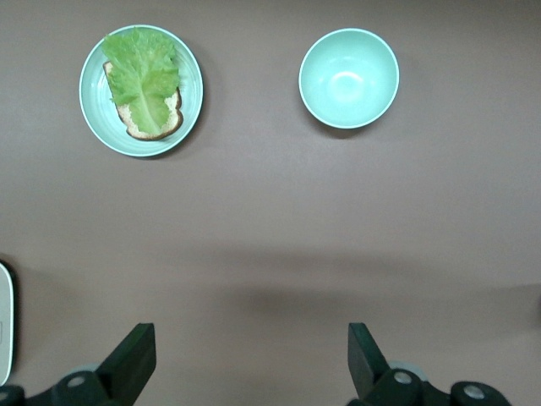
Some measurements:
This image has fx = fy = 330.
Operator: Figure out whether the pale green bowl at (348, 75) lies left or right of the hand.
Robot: right
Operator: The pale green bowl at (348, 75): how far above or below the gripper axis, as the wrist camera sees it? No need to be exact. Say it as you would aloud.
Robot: nine inches up
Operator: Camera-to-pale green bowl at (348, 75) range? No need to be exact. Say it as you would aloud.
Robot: nineteen inches
